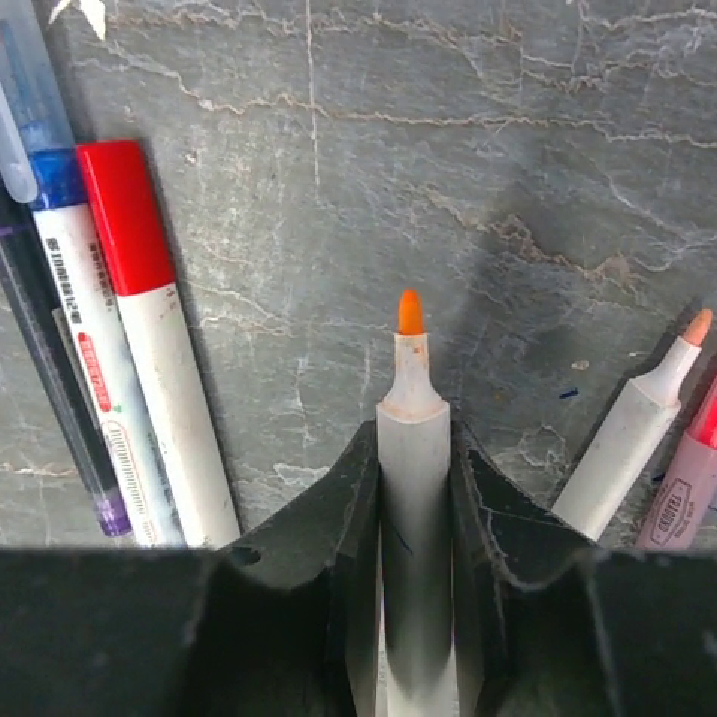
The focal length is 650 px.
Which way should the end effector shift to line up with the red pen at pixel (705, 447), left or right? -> right
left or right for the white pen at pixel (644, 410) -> right
